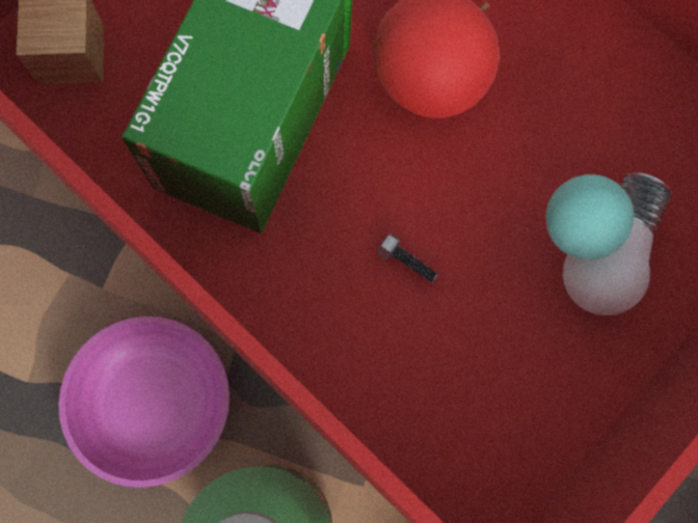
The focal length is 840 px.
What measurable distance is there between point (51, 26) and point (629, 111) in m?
0.311

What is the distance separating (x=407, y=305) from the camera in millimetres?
436

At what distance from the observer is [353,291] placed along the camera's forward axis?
0.437 metres

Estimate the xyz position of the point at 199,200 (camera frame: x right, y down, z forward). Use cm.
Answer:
(-7.6, -3.1, 42.7)

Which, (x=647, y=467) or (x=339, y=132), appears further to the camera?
(x=339, y=132)

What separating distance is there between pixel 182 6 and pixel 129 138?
0.131 m

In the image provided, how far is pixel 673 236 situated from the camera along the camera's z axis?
0.448 meters

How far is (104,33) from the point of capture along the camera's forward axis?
466 mm

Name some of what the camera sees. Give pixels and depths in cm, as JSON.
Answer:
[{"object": "bowl", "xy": [143, 402], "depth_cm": 42.0}, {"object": "bulb", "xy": [627, 264], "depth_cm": 40.1}, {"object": "bolt", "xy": [404, 256], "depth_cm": 43.2}, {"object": "box", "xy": [238, 102], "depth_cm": 38.0}]

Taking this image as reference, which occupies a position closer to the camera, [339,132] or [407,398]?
[407,398]

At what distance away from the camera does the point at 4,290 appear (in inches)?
17.12

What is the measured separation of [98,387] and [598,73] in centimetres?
31.7

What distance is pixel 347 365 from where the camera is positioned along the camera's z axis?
428 mm

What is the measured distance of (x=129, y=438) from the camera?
41.5 cm

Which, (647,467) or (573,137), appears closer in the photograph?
(647,467)

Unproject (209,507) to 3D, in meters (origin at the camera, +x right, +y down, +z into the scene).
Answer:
(-0.050, 0.089, 0.304)

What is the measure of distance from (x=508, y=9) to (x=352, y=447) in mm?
286

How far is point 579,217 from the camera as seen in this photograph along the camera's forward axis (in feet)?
1.239
